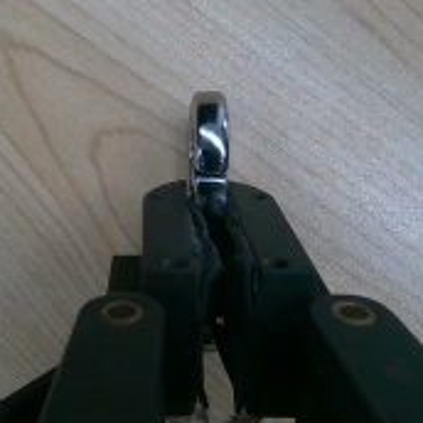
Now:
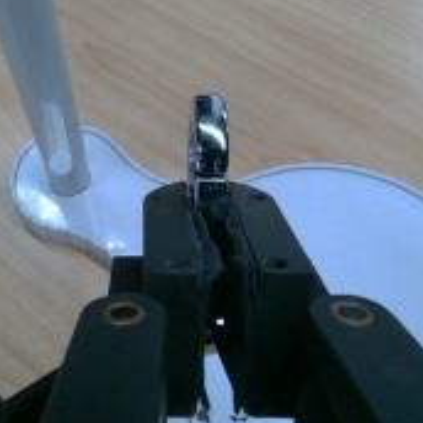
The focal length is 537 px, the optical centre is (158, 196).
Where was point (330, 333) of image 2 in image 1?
on the gripper
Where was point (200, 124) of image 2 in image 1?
moved
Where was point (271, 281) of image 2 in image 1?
on the gripper
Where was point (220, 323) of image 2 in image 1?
on the gripper
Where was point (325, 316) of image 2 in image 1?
on the gripper
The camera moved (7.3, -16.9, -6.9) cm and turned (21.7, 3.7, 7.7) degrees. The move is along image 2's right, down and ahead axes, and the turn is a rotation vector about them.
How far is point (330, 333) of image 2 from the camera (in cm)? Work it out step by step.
Same point in image 1: it moves with the camera, so can't triangulate
Estimated depth ≈ 6.8 cm
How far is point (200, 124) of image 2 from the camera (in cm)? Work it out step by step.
Same point in image 1: it moved, so can't triangulate
Estimated depth ≈ 10.9 cm
